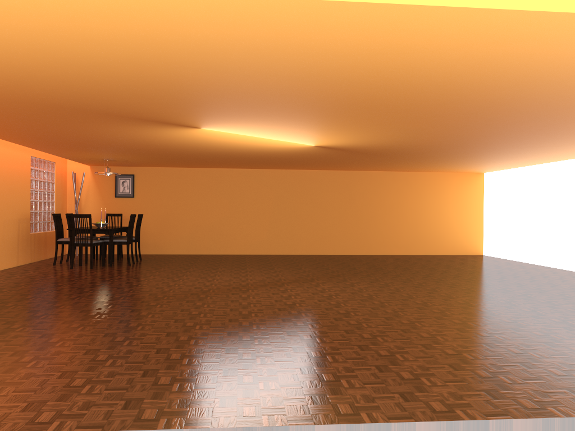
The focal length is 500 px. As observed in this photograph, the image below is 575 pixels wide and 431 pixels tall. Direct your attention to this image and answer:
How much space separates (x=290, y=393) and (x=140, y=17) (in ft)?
6.07

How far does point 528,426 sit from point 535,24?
1757 mm

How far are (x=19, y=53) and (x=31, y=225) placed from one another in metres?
6.03

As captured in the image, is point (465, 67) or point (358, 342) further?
point (358, 342)

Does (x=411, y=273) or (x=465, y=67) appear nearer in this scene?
(x=465, y=67)

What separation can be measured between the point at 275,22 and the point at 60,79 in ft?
5.77

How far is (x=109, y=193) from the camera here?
9.69 metres

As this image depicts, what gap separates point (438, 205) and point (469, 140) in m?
4.67

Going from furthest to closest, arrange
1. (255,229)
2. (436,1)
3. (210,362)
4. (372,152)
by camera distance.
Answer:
(255,229) > (372,152) > (210,362) > (436,1)

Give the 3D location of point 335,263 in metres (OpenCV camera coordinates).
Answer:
(0.81, 0.81, 8.39)

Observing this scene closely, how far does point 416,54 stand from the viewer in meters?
2.68

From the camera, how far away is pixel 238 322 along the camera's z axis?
384 centimetres

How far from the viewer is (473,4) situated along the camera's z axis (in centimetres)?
206

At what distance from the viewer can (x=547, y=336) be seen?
11.5 ft

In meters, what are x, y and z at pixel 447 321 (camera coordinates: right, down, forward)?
(1.28, 0.85, 3.98)

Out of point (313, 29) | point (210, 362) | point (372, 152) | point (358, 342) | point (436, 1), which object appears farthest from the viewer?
point (372, 152)

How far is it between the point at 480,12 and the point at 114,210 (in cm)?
870

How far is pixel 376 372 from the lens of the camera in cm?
268

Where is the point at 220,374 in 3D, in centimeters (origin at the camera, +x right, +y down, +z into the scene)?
(-35, 84, 263)

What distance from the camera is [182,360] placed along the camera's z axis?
2873 millimetres

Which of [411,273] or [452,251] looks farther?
[452,251]

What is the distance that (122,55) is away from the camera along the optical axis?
275cm

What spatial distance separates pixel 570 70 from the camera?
2.95 metres
